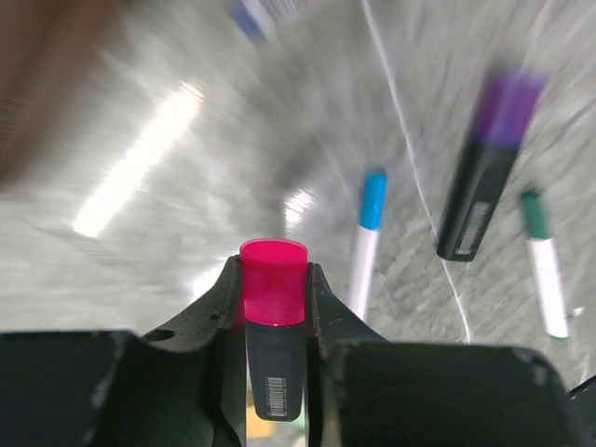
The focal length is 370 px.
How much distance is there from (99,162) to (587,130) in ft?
0.892

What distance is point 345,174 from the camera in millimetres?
204

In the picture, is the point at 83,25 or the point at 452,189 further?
the point at 452,189

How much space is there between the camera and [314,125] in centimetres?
19.1

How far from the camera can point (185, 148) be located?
0.622ft

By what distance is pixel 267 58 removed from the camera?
17.6 centimetres

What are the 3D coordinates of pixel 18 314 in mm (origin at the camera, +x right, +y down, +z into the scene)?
(-169, 54, 219)

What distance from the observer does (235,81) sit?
179 mm

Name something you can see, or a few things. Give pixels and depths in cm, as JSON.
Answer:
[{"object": "black marker", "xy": [277, 373], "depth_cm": 14.6}]

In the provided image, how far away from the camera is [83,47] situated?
0.166 m

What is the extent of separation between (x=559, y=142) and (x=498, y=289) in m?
0.101

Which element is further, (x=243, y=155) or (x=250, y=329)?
(x=243, y=155)

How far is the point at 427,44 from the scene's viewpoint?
0.593 feet

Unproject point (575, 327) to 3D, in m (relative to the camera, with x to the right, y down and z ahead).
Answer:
(0.210, 0.076, 0.271)

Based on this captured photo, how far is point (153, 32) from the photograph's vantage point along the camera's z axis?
16.7 cm

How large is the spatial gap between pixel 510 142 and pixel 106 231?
22.4 centimetres

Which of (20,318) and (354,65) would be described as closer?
(354,65)

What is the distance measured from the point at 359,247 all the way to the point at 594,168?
0.150 m
